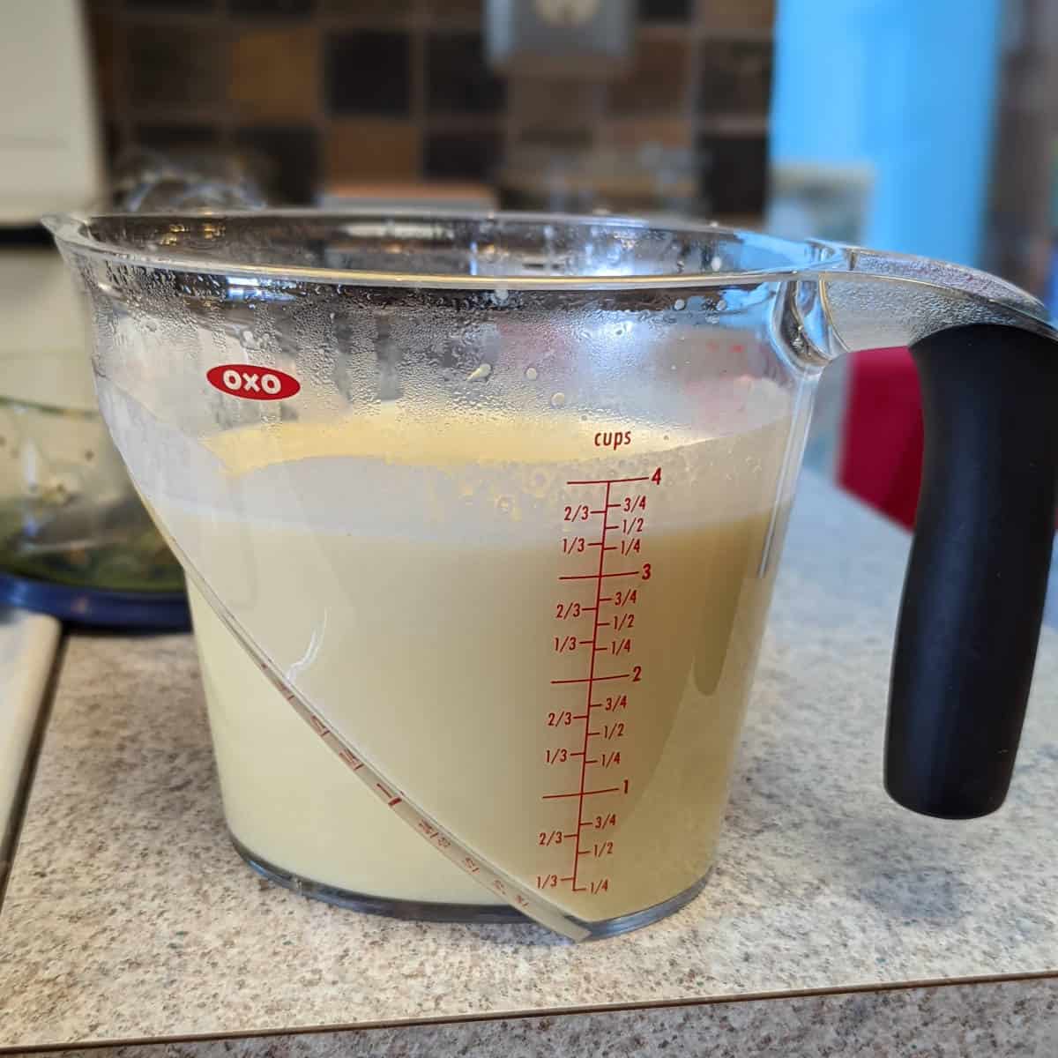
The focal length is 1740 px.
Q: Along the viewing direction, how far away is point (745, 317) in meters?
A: Around 0.331 meters
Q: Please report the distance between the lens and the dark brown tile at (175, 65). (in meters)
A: Around 1.099 meters
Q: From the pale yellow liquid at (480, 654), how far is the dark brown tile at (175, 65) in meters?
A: Around 0.852 meters
